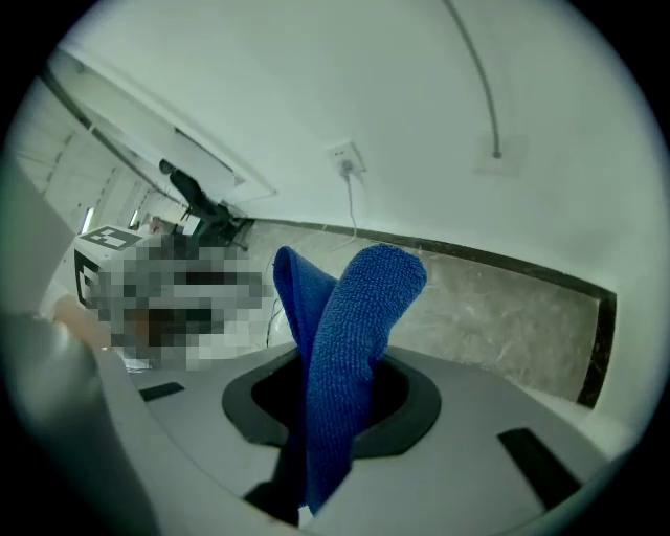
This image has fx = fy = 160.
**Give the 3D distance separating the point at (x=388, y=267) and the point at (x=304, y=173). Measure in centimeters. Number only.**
56.8

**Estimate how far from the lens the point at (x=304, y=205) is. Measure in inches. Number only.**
29.2

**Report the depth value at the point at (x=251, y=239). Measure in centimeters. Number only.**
150.8

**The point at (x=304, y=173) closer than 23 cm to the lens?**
no

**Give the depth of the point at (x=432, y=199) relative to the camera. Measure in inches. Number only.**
14.0

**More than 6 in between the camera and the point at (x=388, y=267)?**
no

